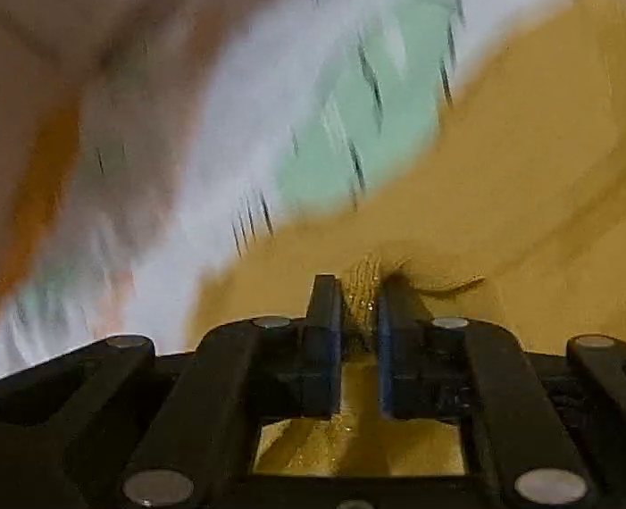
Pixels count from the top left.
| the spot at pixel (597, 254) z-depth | 0.240 meters |
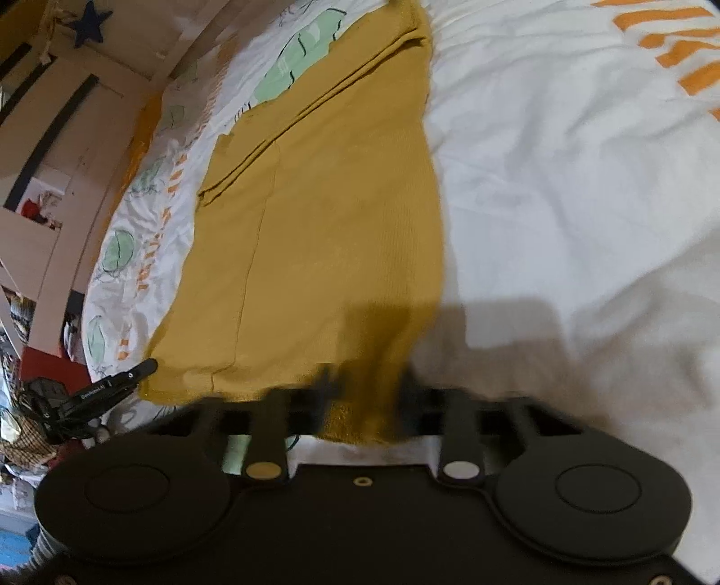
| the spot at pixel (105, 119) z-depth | 0.922 meters |
